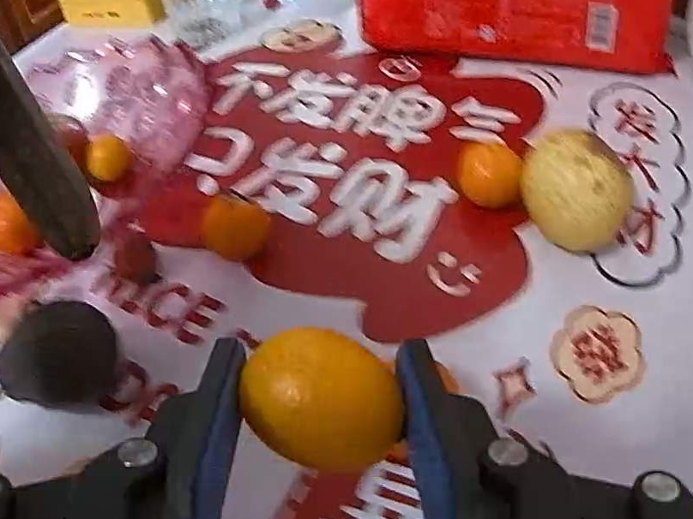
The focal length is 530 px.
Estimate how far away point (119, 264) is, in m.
0.299
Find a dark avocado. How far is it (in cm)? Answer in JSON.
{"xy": [59, 353], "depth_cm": 22.7}
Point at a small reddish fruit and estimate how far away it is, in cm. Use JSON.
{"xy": [135, 259], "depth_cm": 30.0}
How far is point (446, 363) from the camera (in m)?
0.248
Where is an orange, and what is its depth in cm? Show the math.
Location: (235, 227)
Opposite edges: (202, 219), (265, 240)
Apparent span = sqrt((265 - 202)^2 + (240 - 219)^2) = 66 px
Physical span ≈ 3.9 cm
Distance from the camera = focal length * physical span / apparent span = 530 * 3.9 / 66 = 31.3 cm
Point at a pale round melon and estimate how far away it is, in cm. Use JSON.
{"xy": [578, 188], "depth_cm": 25.0}
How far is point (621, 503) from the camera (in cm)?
6.6
